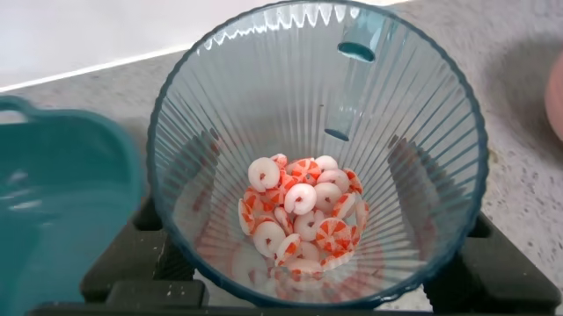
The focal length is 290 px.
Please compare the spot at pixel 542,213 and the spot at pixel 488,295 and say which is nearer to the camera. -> the spot at pixel 488,295
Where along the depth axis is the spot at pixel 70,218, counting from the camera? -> 235mm
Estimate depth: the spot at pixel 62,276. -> 217mm
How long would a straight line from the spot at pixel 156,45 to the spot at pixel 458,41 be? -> 312mm
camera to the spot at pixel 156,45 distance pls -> 297mm
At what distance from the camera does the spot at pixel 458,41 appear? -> 285mm
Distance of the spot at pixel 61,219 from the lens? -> 234mm
